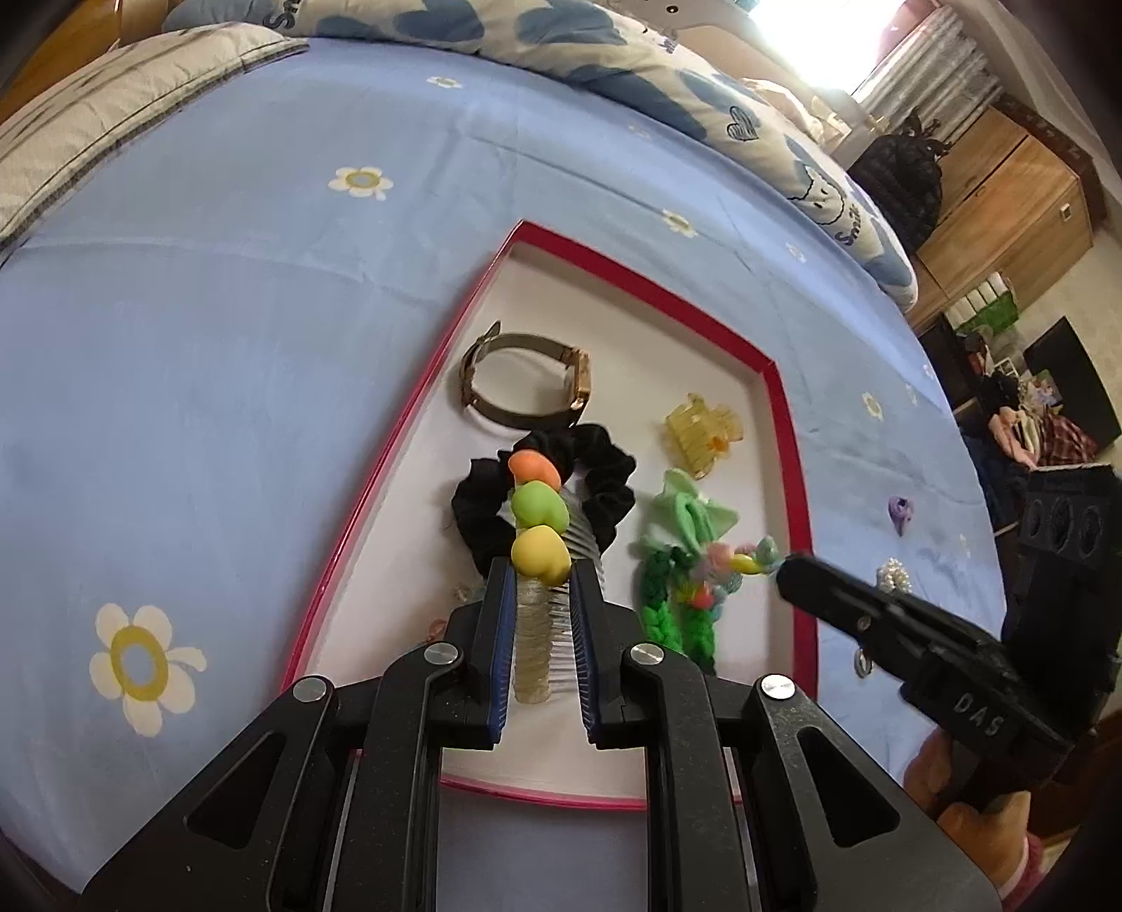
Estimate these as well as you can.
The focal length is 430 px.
Q1. Would you say the watch is wider than 10 cm? Write 1 for yes and 0 for no.
A1. 0

Q2. the watch or the small purple clip nearer to camera
A2. watch

Q3. how far apart the small purple clip near (902, 508) and the black scrunchie near (489, 537)
(Unit: cm) Just the number.
A3. 43.8

Q4. distance from camera to the black scrunchie? (Unit: cm) Just the number.
A4. 15.1

Q5. Find the distance between the bedsheet near (219, 324) and the camera. (Unit: cm) Just the number.
A5. 15.4

